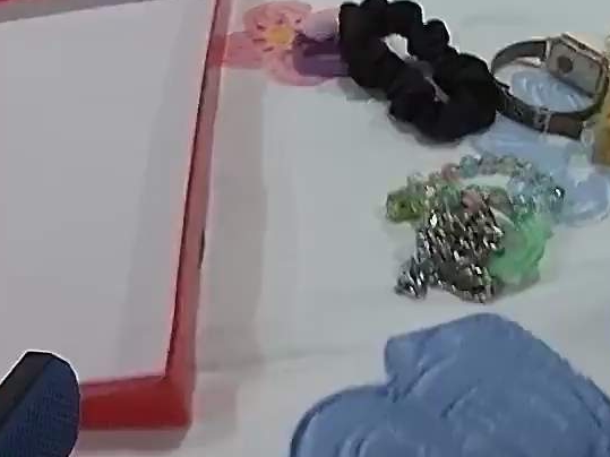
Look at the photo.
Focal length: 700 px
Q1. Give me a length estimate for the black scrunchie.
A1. 8.8 centimeters

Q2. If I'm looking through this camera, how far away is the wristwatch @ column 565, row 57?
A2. 34.9 centimeters

